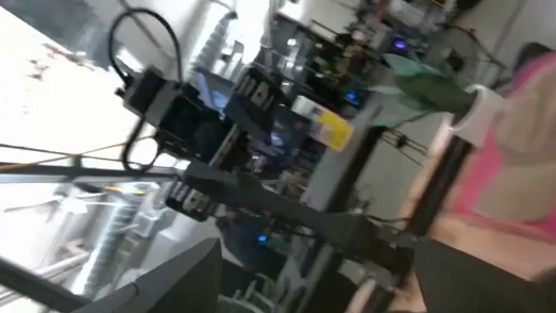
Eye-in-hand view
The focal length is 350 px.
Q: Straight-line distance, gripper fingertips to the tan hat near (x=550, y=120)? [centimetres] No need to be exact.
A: 42
